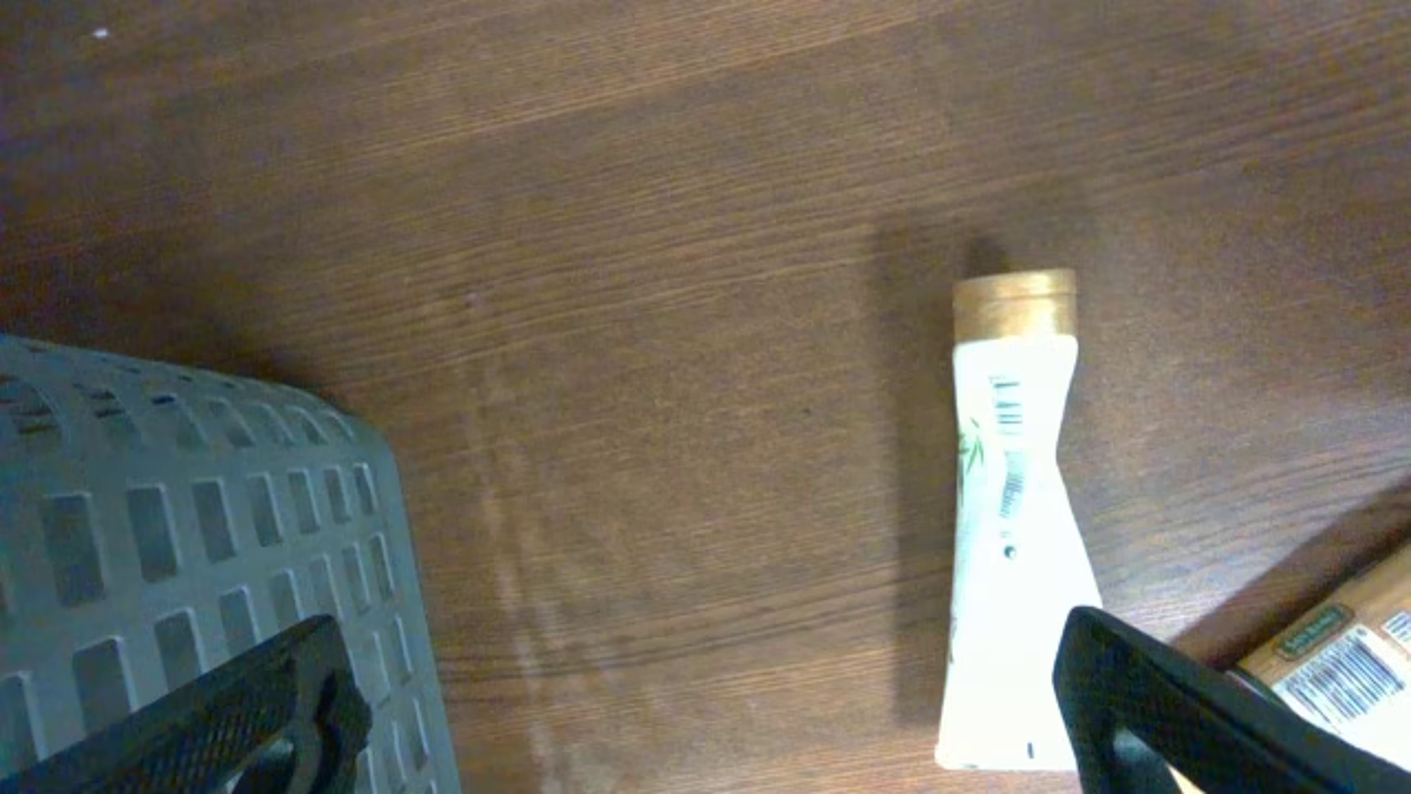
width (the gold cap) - 2.6 centimeters
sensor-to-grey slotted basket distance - 21.4 centimeters
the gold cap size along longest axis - 4.6 centimeters
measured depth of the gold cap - 29.2 centimeters
